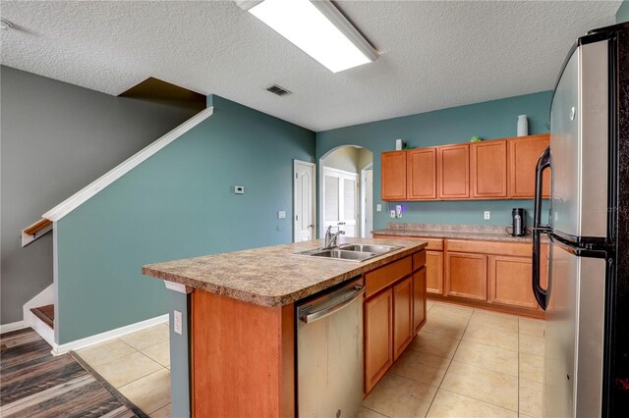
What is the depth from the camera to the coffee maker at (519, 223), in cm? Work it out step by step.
Edge pixels: (519, 207), (519, 236)
Actual size across the view ≈ 37.9 cm
Size in the image = 236 − 207 = 29 px
Focal length ≈ 290 px
Depth = focal length × actual size / size in the image = 290 × 37.9 / 29 = 379.0 cm
